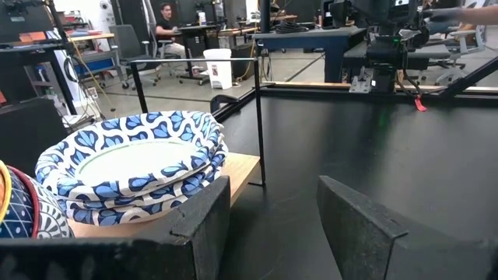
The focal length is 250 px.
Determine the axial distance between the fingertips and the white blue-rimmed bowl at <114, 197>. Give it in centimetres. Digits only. 8.4
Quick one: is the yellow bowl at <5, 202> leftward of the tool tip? yes
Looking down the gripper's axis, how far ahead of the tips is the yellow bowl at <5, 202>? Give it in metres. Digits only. 0.014
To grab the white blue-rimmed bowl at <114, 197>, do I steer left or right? left
